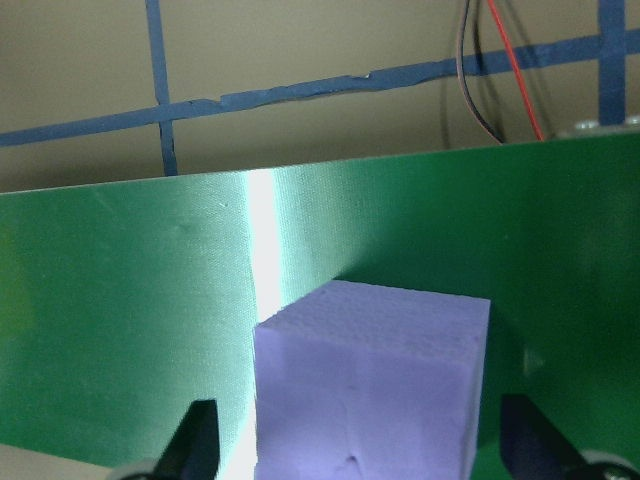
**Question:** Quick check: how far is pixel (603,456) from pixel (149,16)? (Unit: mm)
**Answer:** It comes to 311 millimetres.

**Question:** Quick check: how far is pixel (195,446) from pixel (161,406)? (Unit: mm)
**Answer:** It comes to 118 millimetres.

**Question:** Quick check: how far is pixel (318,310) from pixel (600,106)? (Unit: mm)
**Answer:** It comes to 154 millimetres.

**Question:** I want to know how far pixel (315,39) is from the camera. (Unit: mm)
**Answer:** Roughly 240 millimetres.

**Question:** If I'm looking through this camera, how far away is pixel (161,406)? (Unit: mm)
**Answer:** 226 millimetres.

